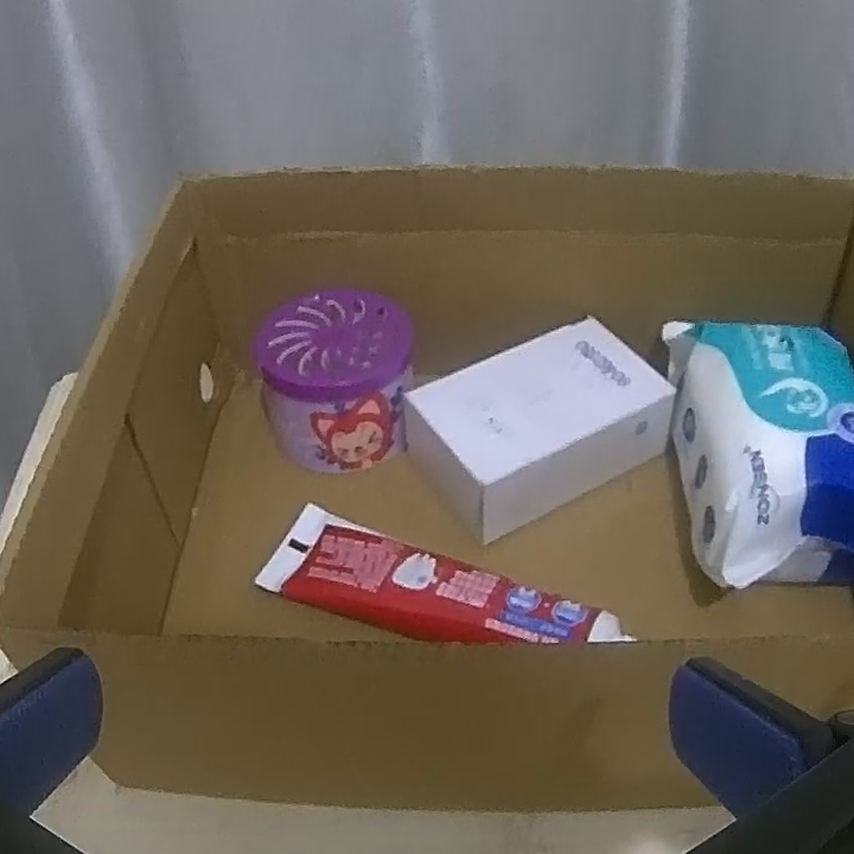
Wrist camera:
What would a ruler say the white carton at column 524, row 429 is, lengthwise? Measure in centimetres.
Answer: Around 10.6 centimetres long.
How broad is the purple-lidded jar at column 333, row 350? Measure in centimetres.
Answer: 5.9 centimetres or so.
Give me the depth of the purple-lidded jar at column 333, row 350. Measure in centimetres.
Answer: It's 36.7 centimetres away.
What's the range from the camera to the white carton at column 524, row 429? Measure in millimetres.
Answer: It's 348 millimetres away.
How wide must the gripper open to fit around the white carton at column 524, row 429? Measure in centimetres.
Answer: Somewhere near 6.9 centimetres.
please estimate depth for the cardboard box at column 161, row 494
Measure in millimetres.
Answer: The camera is 342 millimetres from the cardboard box at column 161, row 494.
